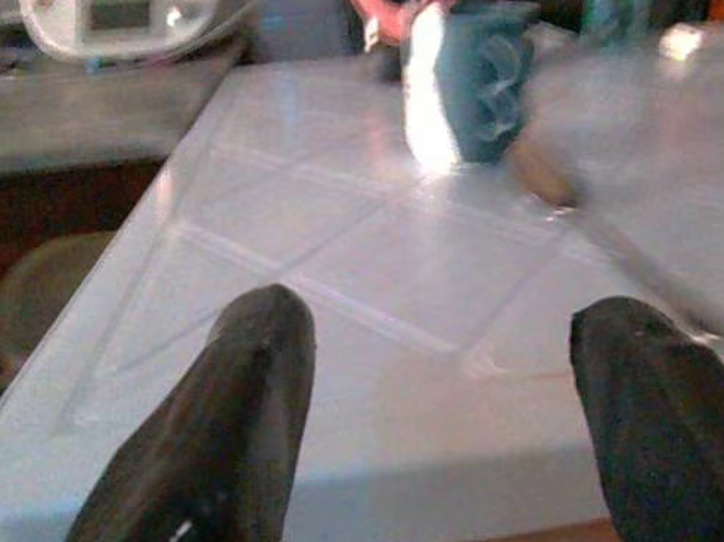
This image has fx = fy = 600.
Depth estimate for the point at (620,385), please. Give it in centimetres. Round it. 8 centimetres
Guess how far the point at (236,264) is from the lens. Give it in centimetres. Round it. 26 centimetres
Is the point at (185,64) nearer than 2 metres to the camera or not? yes
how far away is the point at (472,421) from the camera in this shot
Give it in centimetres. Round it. 16 centimetres
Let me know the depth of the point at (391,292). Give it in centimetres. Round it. 23 centimetres
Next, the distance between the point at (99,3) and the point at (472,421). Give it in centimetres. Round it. 82 centimetres
